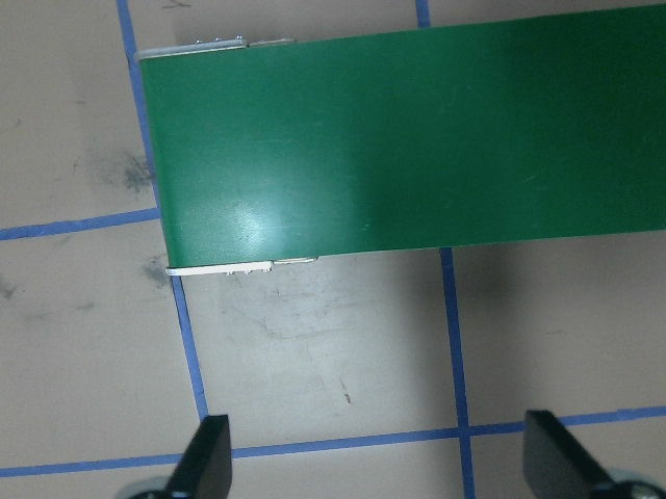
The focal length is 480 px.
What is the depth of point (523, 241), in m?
0.41
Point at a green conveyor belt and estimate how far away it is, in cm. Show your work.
Pixel: (514, 130)
Edges: (402, 33), (424, 247)
Span in the image = sqrt((424 - 402)**2 + (247 - 33)**2) = 215 px
True span ~ 14.9 cm
Depth = focal length * true span / span in the image = 480 * 14.9 / 215 = 33.3 cm
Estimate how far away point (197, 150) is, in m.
0.35
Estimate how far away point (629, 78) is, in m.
0.33
